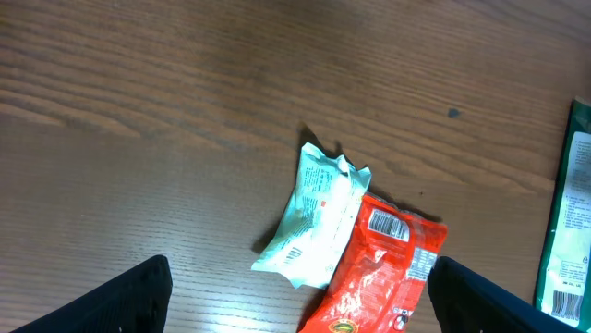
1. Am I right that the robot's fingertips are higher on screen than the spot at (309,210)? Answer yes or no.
no
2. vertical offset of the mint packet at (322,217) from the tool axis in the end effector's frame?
down by 0.090 m
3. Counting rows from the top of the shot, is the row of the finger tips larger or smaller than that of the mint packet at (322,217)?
larger
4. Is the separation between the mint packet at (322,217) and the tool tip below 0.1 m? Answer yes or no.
no
